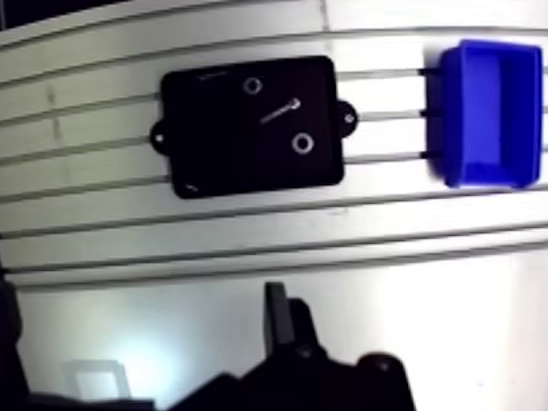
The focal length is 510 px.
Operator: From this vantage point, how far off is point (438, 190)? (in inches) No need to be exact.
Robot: 24 inches
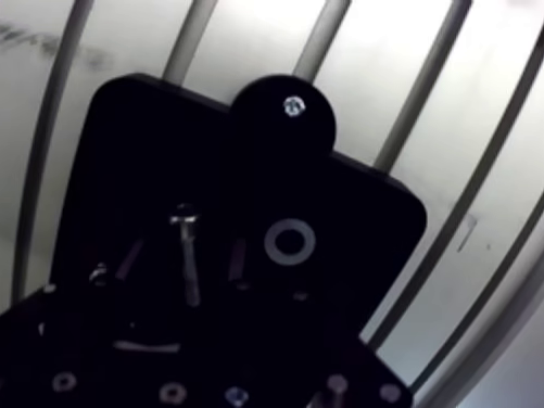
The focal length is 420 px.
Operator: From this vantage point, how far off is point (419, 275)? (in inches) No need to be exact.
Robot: 8 inches
